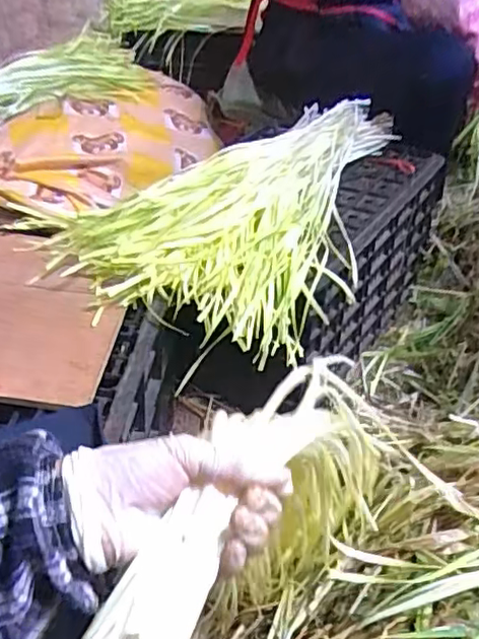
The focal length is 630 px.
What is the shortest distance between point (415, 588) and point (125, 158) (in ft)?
3.27

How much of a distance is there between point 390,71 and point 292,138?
266 mm

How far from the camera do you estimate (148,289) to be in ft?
2.41

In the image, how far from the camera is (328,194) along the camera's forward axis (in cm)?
101.0

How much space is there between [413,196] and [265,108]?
18.22 inches

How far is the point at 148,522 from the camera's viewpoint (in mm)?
322

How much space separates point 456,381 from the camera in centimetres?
102.4

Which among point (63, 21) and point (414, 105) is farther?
point (63, 21)

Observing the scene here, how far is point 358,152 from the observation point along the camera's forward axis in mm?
1144

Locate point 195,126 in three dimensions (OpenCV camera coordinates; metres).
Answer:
(-0.099, -0.406, 1.438)

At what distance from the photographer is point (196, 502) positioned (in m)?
0.33

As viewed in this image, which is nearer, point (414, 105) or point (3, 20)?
point (414, 105)

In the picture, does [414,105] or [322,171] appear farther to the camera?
[414,105]

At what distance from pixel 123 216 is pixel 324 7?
29.98 inches

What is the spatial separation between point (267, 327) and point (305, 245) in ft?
0.50

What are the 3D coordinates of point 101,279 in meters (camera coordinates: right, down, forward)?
(-0.164, -0.045, 0.758)

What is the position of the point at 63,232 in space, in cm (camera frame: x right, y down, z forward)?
(-22.1, -10.5, 80.2)

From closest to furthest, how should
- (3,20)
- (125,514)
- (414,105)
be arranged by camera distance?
(125,514) → (414,105) → (3,20)

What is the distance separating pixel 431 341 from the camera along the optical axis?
1.11 metres

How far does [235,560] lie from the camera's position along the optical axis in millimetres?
301

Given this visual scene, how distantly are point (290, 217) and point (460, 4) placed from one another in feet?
1.66

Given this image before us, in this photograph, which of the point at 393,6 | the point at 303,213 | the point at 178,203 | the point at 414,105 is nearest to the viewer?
the point at 178,203

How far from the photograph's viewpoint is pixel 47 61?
4.494 ft
